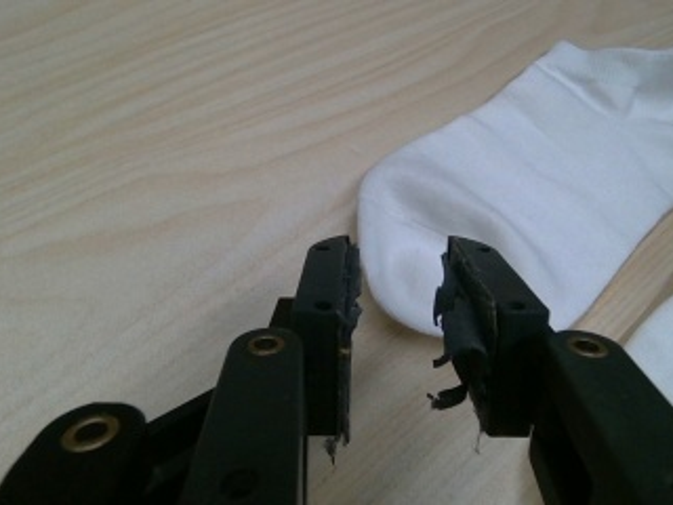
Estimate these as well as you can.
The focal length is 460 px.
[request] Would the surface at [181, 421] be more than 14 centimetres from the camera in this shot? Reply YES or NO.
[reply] NO
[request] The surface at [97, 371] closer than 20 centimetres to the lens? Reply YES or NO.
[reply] YES
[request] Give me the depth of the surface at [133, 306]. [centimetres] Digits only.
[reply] 12.9
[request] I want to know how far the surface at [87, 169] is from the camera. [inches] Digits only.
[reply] 5.8
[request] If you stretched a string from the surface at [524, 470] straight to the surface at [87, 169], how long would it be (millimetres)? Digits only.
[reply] 158
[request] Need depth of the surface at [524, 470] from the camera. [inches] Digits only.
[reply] 4.8
